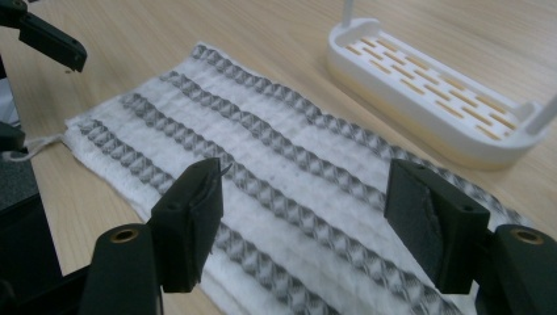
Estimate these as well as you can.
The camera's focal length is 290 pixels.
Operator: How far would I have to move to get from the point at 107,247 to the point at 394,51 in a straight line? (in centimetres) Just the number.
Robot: 25.3
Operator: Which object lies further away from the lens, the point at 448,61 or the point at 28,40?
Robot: point at 448,61
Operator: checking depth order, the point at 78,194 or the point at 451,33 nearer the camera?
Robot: point at 78,194
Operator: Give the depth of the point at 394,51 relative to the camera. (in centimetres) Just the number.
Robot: 24.4
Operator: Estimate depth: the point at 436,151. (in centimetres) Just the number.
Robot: 19.3
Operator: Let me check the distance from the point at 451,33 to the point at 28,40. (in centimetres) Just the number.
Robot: 35.7
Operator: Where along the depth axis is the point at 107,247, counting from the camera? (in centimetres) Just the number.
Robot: 6.2
